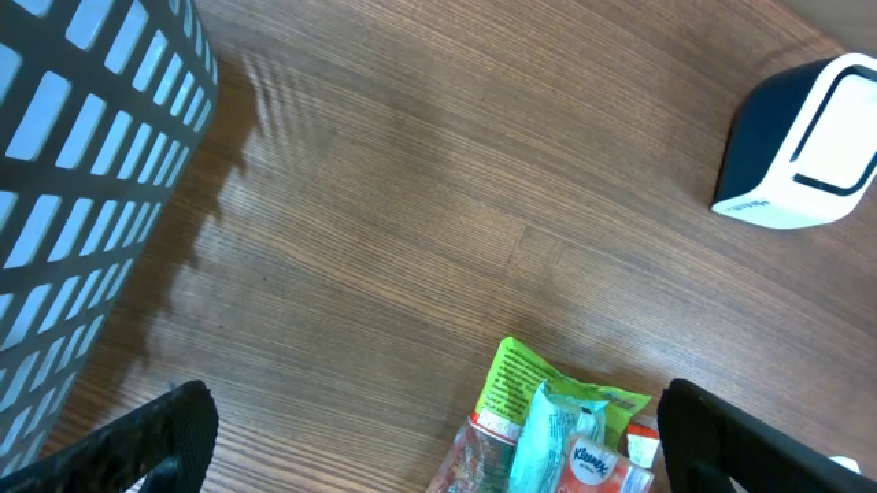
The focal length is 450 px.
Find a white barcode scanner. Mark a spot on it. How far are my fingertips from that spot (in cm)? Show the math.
Where the fingertips would meet: pixel (435, 405), depth ≈ 9.5 cm
White barcode scanner: pixel (799, 165), depth ≈ 32.7 cm
Ahead = object depth - fingertip depth = 32.7 - 9.5 = 23.2 cm
Right of the fingertips ≈ 26.9 cm
Down from the fingertips ≈ -9.5 cm
Total distance = √(ahead² + right² + down²) = √(23.2² + 26.9² + (-9.5)²) = 36.8 cm
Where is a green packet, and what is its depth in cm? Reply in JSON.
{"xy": [518, 371], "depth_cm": 33.6}
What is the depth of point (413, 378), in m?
0.344
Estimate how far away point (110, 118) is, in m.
0.178
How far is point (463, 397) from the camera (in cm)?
35.2
